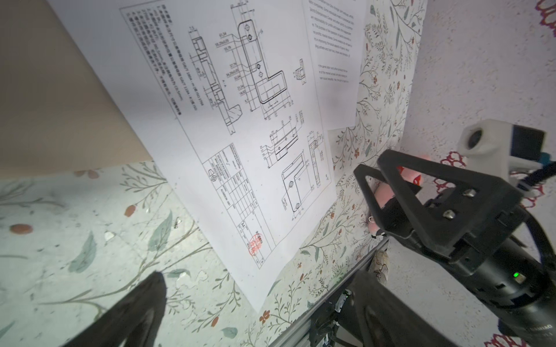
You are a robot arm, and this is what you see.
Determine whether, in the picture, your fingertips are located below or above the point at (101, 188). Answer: Below.
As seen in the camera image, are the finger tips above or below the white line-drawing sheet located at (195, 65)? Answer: Below.
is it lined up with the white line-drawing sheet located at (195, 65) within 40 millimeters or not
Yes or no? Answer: No.
